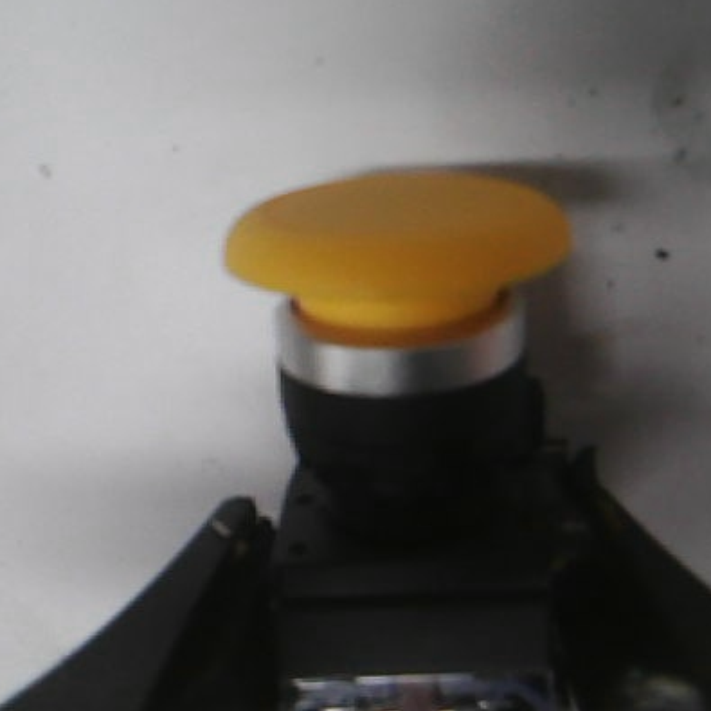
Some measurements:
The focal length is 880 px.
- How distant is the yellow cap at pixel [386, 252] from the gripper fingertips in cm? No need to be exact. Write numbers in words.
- five centimetres
